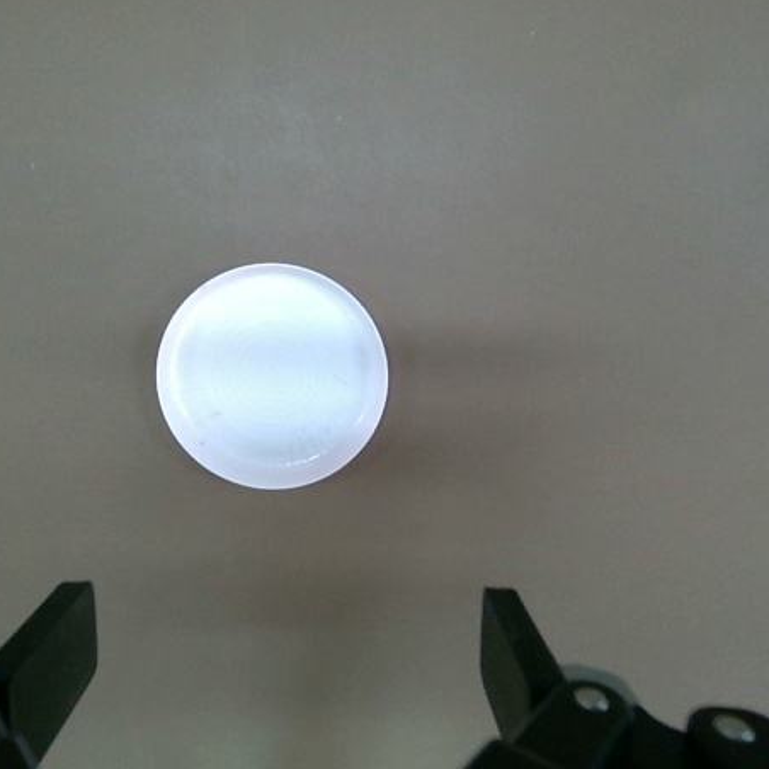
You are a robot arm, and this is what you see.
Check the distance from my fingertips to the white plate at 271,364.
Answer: Approximately 0.388 m.
